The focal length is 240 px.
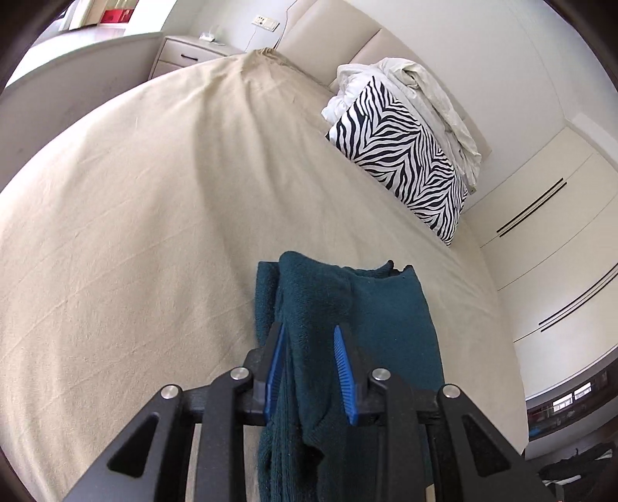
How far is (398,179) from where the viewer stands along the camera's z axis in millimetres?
598

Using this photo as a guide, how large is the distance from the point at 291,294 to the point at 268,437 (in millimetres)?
107

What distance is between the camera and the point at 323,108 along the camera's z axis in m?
0.732

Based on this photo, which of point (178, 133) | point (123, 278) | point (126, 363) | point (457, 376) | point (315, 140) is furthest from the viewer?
point (315, 140)

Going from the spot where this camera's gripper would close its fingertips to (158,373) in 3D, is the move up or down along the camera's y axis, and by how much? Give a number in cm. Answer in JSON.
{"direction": "down", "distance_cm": 3.0}

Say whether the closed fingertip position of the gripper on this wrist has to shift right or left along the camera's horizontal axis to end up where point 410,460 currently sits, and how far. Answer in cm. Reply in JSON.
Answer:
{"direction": "right", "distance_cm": 2.6}

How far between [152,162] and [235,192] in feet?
0.320

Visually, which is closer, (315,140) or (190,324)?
(190,324)

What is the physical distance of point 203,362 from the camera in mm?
138

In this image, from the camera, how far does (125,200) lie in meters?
0.150

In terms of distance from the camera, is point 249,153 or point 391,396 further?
point 249,153

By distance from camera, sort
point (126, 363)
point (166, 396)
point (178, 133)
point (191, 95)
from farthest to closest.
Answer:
point (191, 95) → point (178, 133) → point (126, 363) → point (166, 396)

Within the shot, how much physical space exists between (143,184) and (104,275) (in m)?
0.095

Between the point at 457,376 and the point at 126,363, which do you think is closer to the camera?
the point at 126,363

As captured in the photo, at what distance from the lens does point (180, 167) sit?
0.660ft

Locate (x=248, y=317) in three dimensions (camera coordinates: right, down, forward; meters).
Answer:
(-0.048, 0.038, 0.179)

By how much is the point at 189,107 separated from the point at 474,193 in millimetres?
2342

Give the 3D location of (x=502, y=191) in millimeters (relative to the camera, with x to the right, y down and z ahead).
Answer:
(1832, -733, 1621)

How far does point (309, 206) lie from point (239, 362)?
0.221m

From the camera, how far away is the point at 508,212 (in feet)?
5.075

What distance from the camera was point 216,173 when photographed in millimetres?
230

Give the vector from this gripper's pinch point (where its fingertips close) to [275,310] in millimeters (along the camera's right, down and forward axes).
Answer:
(-26, -2, 50)

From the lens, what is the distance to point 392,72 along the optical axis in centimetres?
56.4

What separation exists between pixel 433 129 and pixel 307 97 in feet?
1.516

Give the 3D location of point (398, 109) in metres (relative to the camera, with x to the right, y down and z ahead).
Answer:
(0.243, -0.435, 0.512)

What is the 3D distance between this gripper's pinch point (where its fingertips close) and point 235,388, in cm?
6.6

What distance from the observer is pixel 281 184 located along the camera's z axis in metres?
0.296
